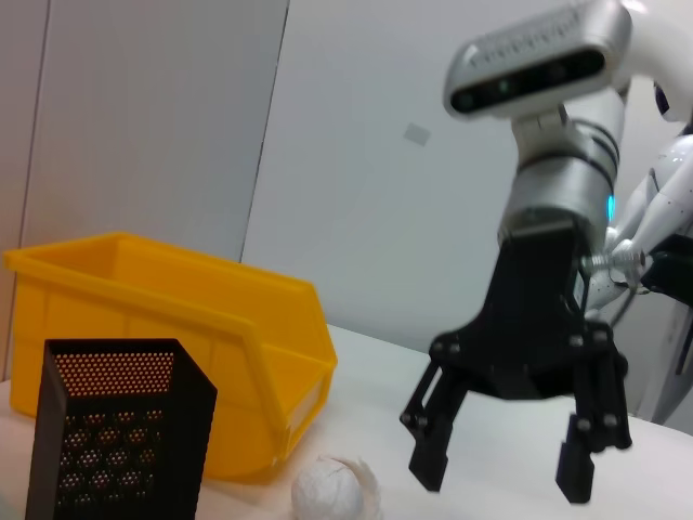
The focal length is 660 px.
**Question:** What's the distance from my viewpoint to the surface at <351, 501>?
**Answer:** Approx. 16.0in.

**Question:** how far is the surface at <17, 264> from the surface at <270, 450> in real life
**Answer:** Approx. 8.2in.

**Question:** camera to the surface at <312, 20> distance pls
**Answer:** Approx. 32.6in.

